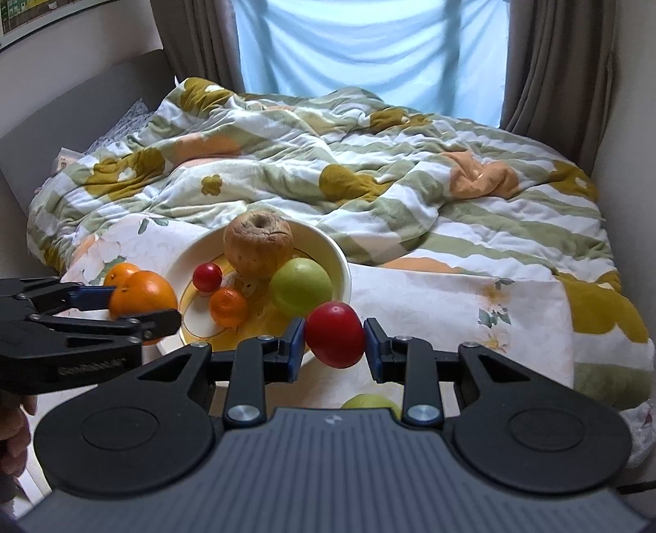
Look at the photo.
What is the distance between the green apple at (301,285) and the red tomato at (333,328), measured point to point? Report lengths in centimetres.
Best guess: 12.7 cm.

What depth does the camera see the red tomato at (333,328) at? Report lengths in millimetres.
128 mm.

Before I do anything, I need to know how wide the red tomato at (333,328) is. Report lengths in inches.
1.0 in

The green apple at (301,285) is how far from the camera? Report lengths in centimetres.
Depth: 25.2 cm.

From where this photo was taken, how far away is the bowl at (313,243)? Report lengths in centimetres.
About 32.2 cm.

